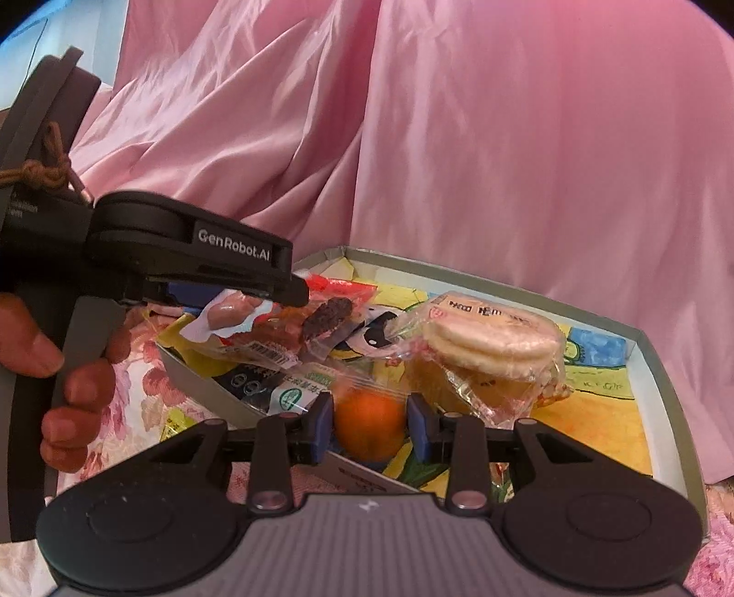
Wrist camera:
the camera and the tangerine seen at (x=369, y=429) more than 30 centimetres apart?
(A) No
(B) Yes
(A)
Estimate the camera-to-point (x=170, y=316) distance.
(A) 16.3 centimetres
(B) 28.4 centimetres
(B)
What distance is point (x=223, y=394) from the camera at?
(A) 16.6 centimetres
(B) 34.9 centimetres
(A)
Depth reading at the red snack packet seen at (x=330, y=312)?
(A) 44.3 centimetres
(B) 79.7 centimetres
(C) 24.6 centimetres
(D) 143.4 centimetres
(C)
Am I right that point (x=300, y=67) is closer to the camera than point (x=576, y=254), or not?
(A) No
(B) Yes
(A)
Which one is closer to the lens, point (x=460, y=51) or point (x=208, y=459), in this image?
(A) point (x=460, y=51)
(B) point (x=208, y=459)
(B)
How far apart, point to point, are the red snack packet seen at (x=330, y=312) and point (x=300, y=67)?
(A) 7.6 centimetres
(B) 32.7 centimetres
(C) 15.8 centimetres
(B)
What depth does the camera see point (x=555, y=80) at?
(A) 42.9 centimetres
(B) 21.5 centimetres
(B)
